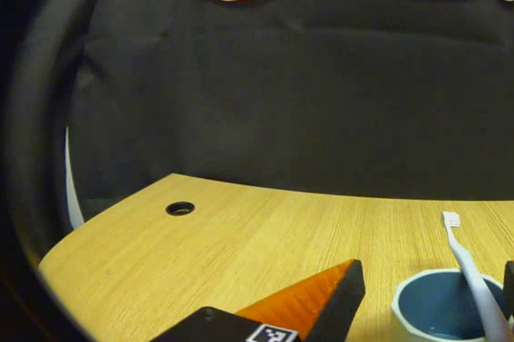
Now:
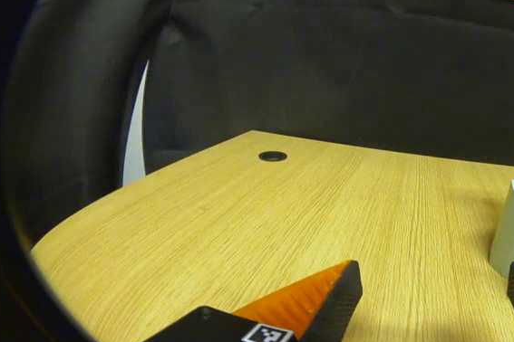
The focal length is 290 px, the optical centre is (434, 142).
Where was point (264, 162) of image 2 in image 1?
[169, 217]
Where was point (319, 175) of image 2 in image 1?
[219, 233]
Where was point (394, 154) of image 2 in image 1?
[314, 197]
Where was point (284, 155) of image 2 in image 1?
[192, 206]
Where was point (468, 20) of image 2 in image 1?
[381, 27]
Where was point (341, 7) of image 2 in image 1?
[236, 28]
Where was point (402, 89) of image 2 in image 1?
[311, 120]
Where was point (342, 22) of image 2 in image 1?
[238, 45]
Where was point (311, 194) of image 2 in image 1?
[204, 259]
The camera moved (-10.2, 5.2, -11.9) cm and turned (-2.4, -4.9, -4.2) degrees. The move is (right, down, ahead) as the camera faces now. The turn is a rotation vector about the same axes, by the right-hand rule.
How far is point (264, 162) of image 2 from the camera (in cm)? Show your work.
Same point in image 1: (169, 217)
Lens distortion: too large to triangulate
Estimated depth ≈ 48.2 cm
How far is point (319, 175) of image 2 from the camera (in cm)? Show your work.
Same point in image 1: (219, 233)
Lens distortion: too large to triangulate
Estimated depth ≈ 47.9 cm
